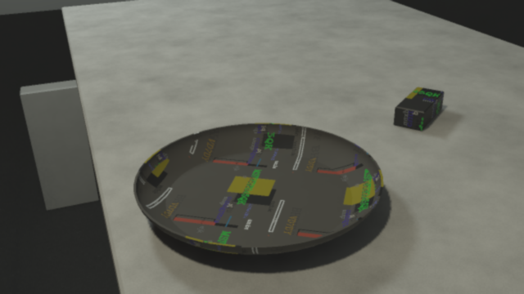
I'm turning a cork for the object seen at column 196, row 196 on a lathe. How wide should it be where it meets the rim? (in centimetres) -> 16 cm
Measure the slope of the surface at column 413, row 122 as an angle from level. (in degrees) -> 90 deg
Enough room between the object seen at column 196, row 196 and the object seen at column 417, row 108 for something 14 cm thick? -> Nope
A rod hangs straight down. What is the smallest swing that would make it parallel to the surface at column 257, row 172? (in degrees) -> 90 deg
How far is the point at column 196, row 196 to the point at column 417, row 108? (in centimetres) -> 21 cm
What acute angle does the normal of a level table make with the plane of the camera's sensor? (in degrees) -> 27 deg
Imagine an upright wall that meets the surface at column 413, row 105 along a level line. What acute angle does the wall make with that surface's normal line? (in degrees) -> 1 deg
